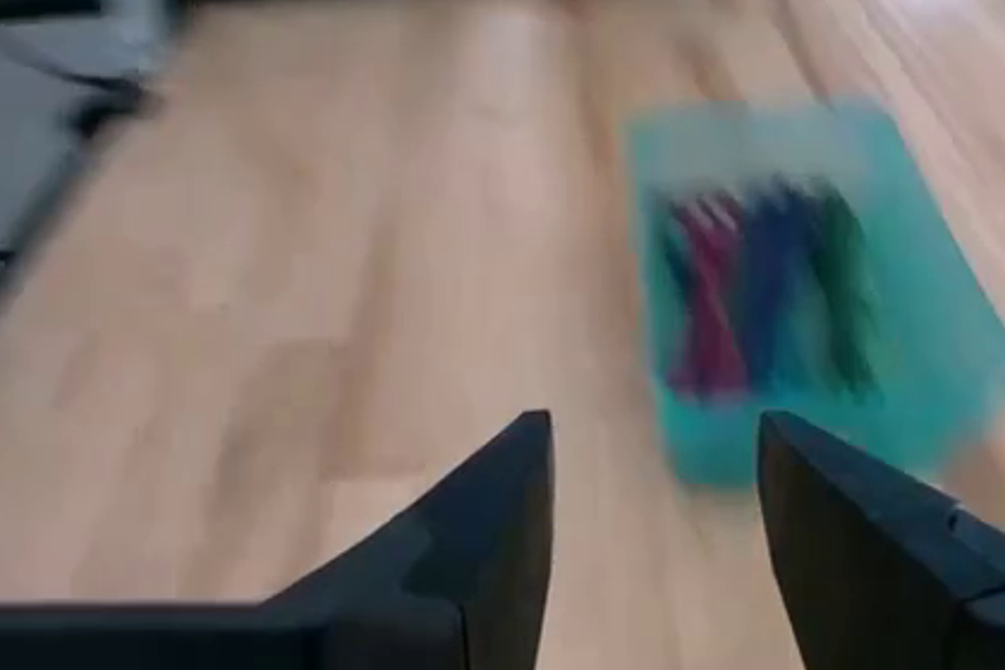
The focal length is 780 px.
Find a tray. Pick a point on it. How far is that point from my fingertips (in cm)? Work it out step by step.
Where the fingertips would meet: pixel (670, 436), depth ≈ 10.9 cm
Tray: pixel (958, 386), depth ≈ 27.4 cm
Ahead = object depth - fingertip depth = 27.4 - 10.9 = 16.5 cm
Right of the fingertips ≈ 11.9 cm
Down from the fingertips ≈ 1.1 cm
Distance = √(ahead² + right² + down²) = √(16.5² + 11.9² + 1.1²) = 20.4 cm
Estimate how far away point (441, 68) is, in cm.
55.6
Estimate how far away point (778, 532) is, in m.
0.096
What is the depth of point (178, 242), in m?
0.435
